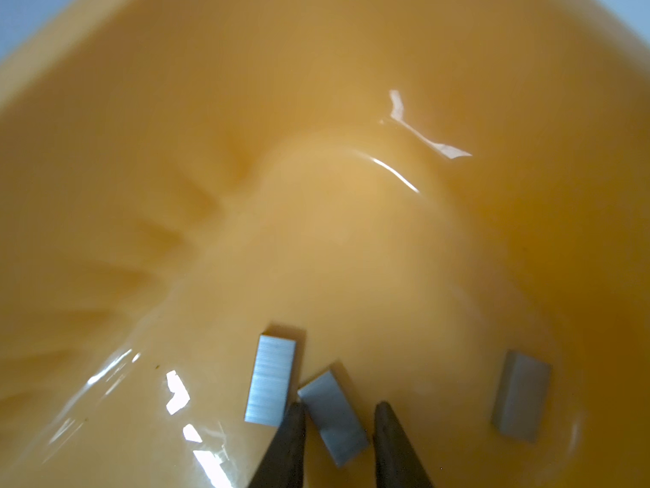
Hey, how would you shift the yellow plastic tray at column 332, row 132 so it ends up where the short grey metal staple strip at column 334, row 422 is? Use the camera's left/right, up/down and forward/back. 1 millimetre to the right / 93 millimetres down / 7 millimetres back
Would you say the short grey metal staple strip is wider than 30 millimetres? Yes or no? No
